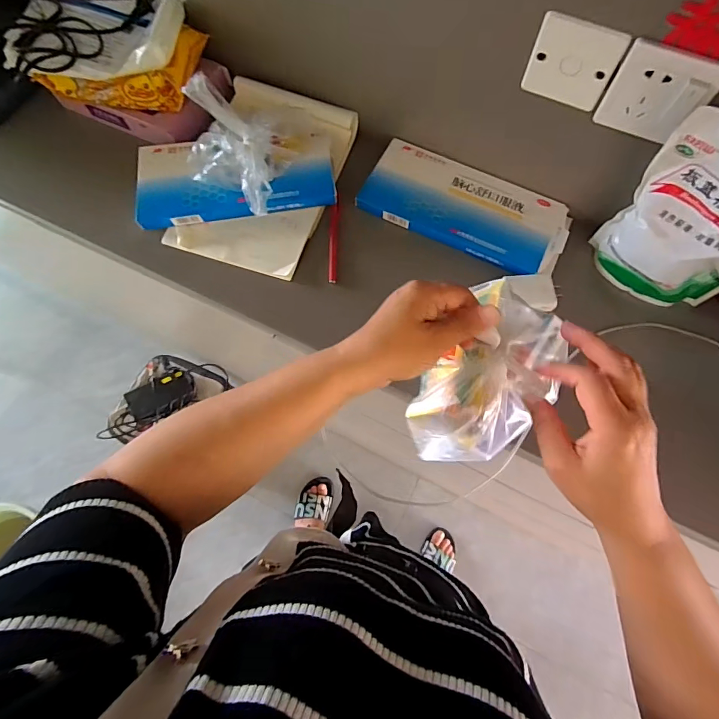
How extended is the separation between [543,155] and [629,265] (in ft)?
0.890

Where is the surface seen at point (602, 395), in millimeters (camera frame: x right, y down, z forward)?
(161, 23, 273)

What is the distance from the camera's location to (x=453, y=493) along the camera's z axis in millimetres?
1304

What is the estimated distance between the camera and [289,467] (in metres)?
1.292

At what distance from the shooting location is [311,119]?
54.7cm

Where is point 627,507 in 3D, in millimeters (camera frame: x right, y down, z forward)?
(178, 97, 276)

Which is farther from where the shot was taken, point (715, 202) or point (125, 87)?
point (125, 87)

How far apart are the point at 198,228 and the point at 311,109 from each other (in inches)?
8.68

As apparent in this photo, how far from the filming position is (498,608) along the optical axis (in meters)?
1.229

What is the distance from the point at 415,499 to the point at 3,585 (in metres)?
1.171

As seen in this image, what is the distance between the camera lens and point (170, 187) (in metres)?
0.546

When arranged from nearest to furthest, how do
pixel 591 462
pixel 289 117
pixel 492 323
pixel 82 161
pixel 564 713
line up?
pixel 591 462 < pixel 492 323 < pixel 289 117 < pixel 82 161 < pixel 564 713

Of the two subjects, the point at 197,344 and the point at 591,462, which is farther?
the point at 197,344

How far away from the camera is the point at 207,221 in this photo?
55.3 centimetres

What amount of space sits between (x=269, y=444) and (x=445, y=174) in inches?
17.25

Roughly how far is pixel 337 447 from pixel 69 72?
1053mm

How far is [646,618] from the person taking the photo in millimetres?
284

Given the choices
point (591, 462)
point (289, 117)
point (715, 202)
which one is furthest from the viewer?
point (289, 117)

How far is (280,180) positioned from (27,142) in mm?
515

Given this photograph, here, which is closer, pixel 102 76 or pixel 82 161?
pixel 102 76

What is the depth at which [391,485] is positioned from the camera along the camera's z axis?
131.1cm

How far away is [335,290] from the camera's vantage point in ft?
1.752

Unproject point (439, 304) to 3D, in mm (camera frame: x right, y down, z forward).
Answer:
(60, -42, 309)
